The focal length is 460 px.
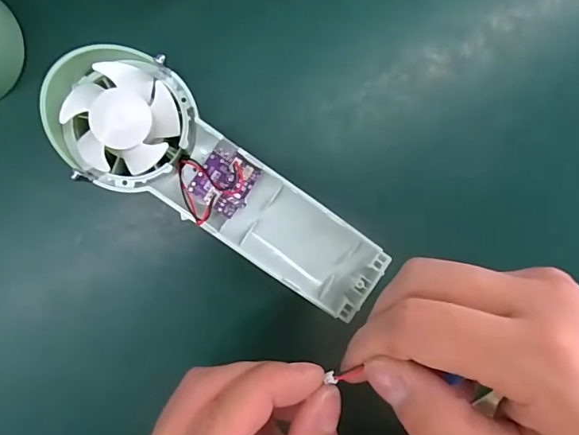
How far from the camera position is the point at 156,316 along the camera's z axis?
374mm

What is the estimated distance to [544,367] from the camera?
13.4 centimetres

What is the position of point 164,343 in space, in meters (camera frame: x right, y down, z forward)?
(-0.102, 0.102, 0.373)

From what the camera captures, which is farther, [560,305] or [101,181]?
[101,181]

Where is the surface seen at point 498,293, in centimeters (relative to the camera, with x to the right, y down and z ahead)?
(7.2, 2.6, 15.7)

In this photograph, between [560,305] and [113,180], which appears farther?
[113,180]

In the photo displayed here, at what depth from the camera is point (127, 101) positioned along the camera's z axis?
200 millimetres

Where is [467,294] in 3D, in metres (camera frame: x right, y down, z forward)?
(0.062, 0.027, 0.160)

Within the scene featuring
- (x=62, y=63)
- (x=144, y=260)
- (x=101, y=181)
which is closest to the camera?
(x=62, y=63)

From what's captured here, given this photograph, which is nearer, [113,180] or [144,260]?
[113,180]

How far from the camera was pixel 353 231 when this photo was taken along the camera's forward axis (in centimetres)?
23.1

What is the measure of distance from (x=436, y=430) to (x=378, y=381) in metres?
0.024

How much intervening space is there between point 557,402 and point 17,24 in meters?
0.280

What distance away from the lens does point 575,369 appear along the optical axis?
0.443 feet

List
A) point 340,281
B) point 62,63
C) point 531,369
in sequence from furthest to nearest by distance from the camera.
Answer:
point 340,281 > point 62,63 > point 531,369

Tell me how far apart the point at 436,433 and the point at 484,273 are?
2.26 inches

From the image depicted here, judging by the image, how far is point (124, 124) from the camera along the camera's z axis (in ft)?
0.658

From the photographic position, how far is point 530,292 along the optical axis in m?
0.154

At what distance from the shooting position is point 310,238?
0.237 meters

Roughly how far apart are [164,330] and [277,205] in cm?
19.9

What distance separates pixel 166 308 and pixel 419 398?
26.7cm

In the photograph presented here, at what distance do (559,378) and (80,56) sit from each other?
0.212 m

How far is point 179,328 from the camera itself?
380mm
